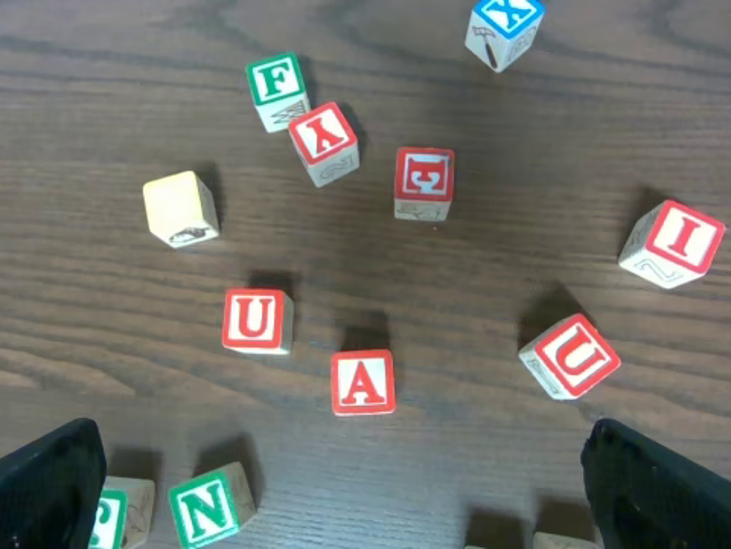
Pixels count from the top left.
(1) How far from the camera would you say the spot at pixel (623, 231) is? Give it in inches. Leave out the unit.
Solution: 11.2
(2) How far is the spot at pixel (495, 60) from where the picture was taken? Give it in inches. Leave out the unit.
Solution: 12.0
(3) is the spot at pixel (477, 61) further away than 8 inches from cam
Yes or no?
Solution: Yes
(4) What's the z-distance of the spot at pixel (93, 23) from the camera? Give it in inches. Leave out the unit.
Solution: 13.3
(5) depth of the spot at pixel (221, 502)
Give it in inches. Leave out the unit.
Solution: 9.0
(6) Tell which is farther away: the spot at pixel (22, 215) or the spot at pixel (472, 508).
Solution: spot at pixel (22, 215)
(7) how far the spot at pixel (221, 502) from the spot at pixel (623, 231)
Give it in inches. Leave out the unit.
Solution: 10.0
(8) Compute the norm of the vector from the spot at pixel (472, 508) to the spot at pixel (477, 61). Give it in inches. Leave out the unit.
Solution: 10.2
